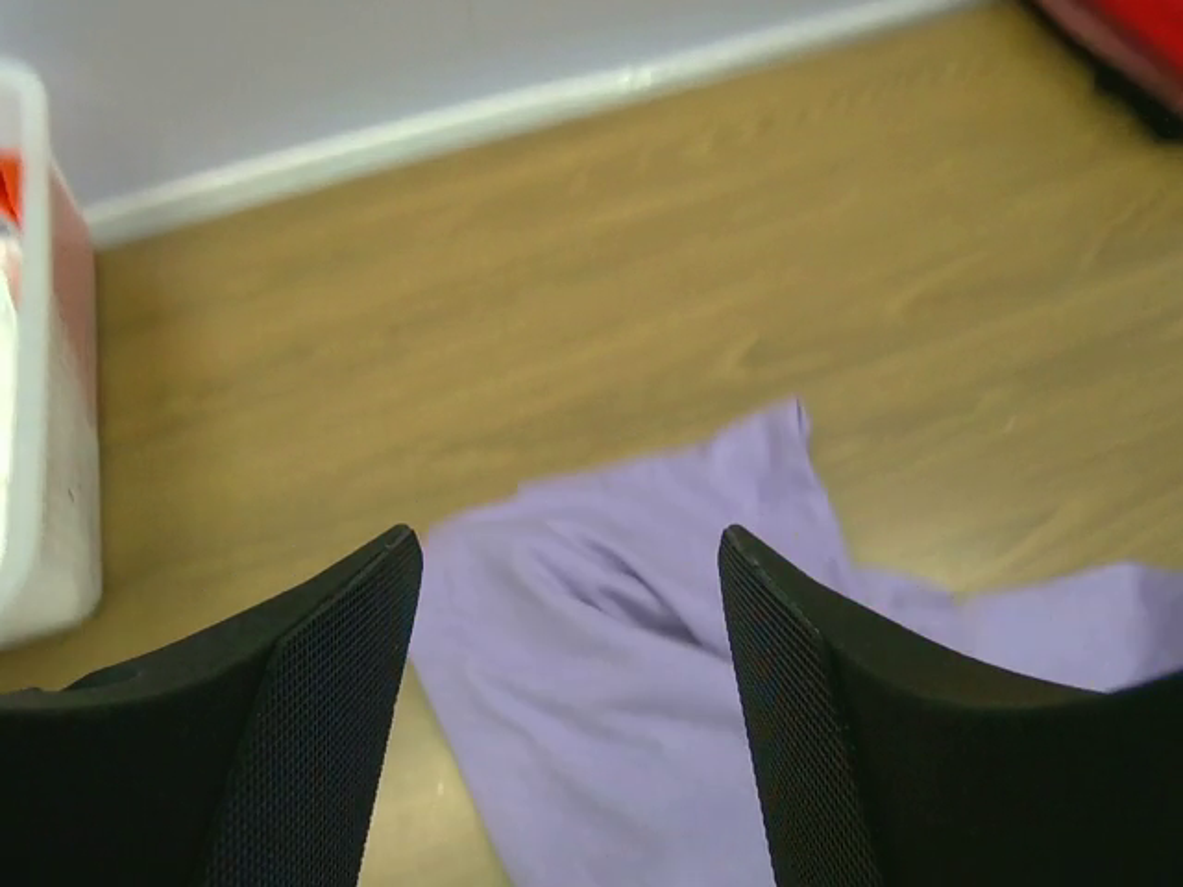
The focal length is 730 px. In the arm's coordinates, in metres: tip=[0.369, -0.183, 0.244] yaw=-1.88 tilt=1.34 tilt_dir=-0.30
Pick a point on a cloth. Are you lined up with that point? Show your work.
Cloth: at (573, 655)
Where the gripper would land, going straight down: (599, 702)
Gap right in the image ≈ -0.013 m
Gap up in the image ≈ 0.022 m
Image right, in the arm's axes = (cos(yaw), sin(yaw)) = (cos(-1.88), sin(-1.88)) = (-0.304, -0.953)
Image up, in the arm's axes = (-sin(yaw), cos(yaw)) = (0.953, -0.304)
Move = gap right × image right + gap up × image up = -0.013 × (-0.304, -0.953) + 0.022 × (0.953, -0.304) = (0.025, 0.006) m
Goal = tip + move = (0.369, -0.183) + (0.025, 0.006) = (0.394, -0.177) m
Distance to move = √(0.025² + 0.006²) = 0.026 m
Lined up (within 0.02 m)? 0.026 ≥ 0.02, so no
